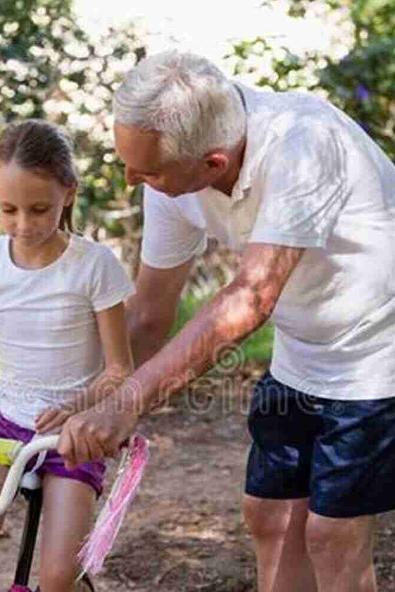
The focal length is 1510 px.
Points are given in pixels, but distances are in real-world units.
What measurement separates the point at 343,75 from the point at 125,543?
13.8ft

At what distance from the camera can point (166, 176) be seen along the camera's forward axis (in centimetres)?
267

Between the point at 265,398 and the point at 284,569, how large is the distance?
1.20ft

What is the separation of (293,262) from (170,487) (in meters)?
2.99

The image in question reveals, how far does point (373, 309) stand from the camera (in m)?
2.82

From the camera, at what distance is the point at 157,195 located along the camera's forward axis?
3071 millimetres

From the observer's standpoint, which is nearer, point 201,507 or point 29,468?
point 29,468

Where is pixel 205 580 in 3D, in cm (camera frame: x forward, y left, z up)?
(450, -3, -85)

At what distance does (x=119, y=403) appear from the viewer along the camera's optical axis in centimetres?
252

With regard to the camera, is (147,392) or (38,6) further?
(38,6)

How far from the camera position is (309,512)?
2.95m

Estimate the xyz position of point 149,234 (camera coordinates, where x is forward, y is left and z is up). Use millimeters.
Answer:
(3147, 99, 126)

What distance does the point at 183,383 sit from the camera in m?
2.61

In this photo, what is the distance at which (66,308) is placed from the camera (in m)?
3.04

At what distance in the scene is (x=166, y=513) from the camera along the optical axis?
5.20 metres

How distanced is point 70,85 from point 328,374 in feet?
16.2

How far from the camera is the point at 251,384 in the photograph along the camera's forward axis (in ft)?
23.5

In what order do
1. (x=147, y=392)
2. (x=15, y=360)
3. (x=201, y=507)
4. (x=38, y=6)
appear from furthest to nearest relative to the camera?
1. (x=38, y=6)
2. (x=201, y=507)
3. (x=15, y=360)
4. (x=147, y=392)

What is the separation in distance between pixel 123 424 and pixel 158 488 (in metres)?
3.05

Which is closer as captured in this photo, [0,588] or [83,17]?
[0,588]

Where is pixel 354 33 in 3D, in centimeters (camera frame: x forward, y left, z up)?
(852, -87, 145)

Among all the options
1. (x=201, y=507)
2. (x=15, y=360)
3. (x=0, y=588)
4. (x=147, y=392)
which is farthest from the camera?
(x=201, y=507)

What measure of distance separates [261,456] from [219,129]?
751 mm
